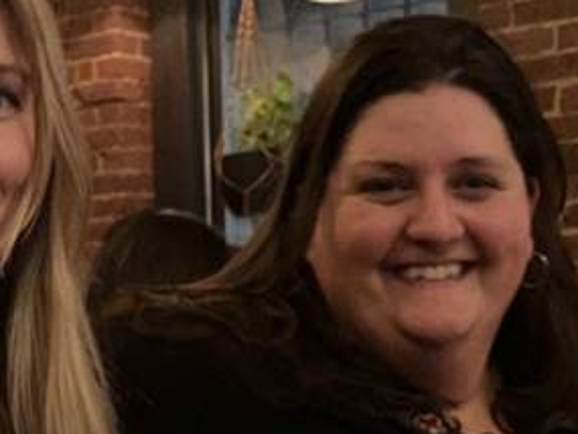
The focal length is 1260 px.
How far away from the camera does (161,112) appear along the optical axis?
4.85 m

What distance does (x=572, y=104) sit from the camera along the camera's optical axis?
360 cm

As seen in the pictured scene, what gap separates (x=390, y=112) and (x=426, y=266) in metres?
0.19

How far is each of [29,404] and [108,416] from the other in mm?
108

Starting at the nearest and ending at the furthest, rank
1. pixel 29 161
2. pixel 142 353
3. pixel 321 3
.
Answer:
pixel 29 161 → pixel 142 353 → pixel 321 3

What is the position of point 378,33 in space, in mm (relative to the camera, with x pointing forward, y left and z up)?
(1565, -111, 228)

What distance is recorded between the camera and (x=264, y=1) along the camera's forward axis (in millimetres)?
4754

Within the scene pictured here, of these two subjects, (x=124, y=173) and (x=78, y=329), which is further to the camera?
(x=124, y=173)

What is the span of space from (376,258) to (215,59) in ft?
11.3

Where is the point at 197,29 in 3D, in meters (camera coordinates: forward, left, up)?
(4.85, 0.35, 0.72)

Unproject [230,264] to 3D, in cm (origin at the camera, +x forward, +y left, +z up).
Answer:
(166, 8, -6)

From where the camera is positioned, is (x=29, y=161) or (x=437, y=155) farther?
(x=437, y=155)

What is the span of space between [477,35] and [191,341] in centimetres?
53

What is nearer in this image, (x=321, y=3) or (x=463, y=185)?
(x=463, y=185)

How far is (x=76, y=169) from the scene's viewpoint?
1.31 m

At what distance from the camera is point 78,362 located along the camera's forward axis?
135 centimetres

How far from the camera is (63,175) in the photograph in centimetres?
130

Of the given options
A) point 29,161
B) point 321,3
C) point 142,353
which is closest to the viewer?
point 29,161

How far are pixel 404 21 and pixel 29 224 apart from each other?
554 mm

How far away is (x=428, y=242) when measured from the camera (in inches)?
58.8

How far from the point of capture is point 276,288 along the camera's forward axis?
156 centimetres

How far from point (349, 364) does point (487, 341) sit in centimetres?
23

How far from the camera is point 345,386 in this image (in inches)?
56.8
